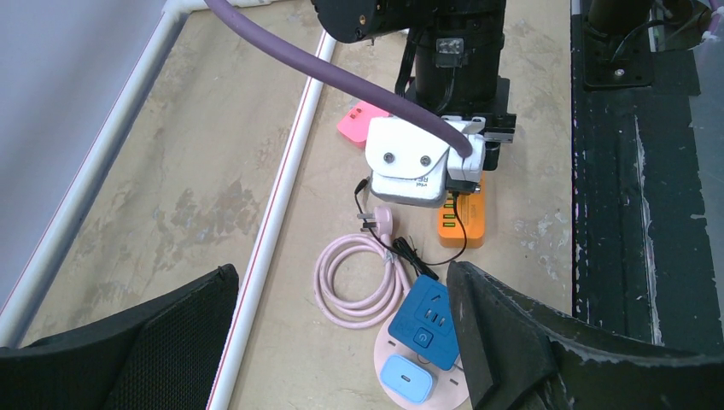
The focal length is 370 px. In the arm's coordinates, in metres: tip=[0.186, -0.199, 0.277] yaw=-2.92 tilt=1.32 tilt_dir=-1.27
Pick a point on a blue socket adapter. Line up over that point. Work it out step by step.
Blue socket adapter: at (421, 326)
Going straight down, the gripper lands at: (421, 329)
Gap right in the picture ≈ -0.001 m
Gap up in the picture ≈ 0.002 m
Picture right, in the arm's axes = (cos(yaw), sin(yaw)) = (cos(-2.92), sin(-2.92)) = (-0.976, -0.220)
Picture up, in the arm's axes = (-sin(yaw), cos(yaw)) = (0.220, -0.976)
Move = gap right · picture right + gap up · picture up = -0.001 · (-0.976, -0.220) + 0.002 · (0.220, -0.976) = (0.001, -0.002) m
Target = tip + move = (0.186, -0.199) + (0.001, -0.002) = (0.187, -0.201) m
Distance to move = √(0.001² + (-0.002)²) = 0.002 m
Lined up already (within 0.02 m)? 0.002 < 0.02, so yes
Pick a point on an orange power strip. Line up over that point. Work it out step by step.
Orange power strip: at (471, 202)
Going straight down, the gripper lands at: (421, 329)
Gap right in the picture ≈ 0.052 m
Gap up in the picture ≈ 0.136 m
Picture right, in the arm's axes = (cos(yaw), sin(yaw)) = (cos(-2.92), sin(-2.92)) = (-0.976, -0.220)
Picture up, in the arm's axes = (-sin(yaw), cos(yaw)) = (0.220, -0.976)
Move = gap right · picture right + gap up · picture up = 0.052 · (-0.976, -0.220) + 0.136 · (0.220, -0.976) = (-0.021, -0.144) m
Target = tip + move = (0.186, -0.199) + (-0.021, -0.144) = (0.165, -0.343) m
Distance to move = √((-0.021)² + (-0.144)²) = 0.146 m
Lined up already (within 0.02 m)? 0.146 ≥ 0.02, so no
